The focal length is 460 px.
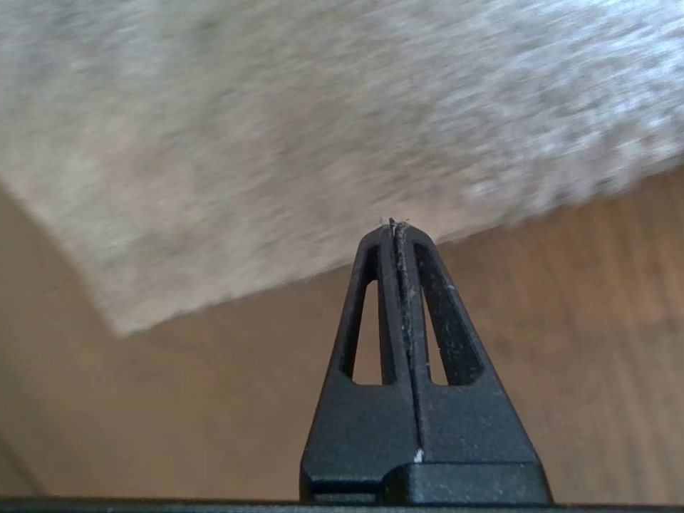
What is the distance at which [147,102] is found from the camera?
0.198m

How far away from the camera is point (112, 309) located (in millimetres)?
296

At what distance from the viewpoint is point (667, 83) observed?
4.31 inches

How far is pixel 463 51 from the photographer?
128mm

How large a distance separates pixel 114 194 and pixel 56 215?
60 millimetres

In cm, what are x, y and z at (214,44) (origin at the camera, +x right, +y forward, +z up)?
(-4.6, 16.9, 7.7)

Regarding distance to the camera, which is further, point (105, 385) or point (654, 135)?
point (105, 385)

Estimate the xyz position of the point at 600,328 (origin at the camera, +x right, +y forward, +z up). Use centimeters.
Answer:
(8.8, 15.2, -2.4)

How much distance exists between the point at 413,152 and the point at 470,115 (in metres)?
0.022

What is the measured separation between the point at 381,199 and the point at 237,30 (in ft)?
0.254

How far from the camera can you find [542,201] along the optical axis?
140mm

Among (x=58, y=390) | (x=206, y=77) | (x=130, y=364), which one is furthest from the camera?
(x=58, y=390)

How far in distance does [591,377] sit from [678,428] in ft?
0.104

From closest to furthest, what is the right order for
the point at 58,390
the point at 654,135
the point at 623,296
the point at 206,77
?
1. the point at 654,135
2. the point at 623,296
3. the point at 206,77
4. the point at 58,390

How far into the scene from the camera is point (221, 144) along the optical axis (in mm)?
189

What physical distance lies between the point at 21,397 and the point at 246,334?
1.197ft

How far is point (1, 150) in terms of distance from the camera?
10.51 inches

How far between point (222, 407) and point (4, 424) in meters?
0.405

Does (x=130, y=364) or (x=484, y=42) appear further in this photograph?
(x=130, y=364)

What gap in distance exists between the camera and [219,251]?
0.221m

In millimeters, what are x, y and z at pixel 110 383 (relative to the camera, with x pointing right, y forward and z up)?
(-183, 367, -101)

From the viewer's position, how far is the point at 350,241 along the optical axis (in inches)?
7.20

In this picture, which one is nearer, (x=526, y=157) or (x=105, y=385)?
(x=526, y=157)
